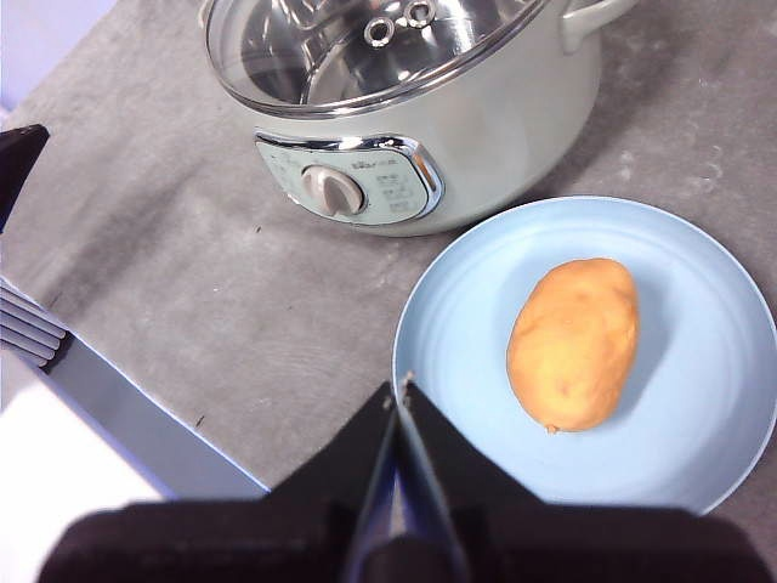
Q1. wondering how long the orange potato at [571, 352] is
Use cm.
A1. 8.7 centimeters

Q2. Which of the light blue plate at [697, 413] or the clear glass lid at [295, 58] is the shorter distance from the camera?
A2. the light blue plate

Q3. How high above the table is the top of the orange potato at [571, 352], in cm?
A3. 6.0 centimeters

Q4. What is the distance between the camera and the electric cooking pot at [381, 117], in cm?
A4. 28.4 centimeters

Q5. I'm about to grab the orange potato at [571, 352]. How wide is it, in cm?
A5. 6.1 centimeters

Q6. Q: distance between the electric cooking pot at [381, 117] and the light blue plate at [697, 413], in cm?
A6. 22.4 centimeters

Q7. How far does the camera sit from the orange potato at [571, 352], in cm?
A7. 26.4 centimeters

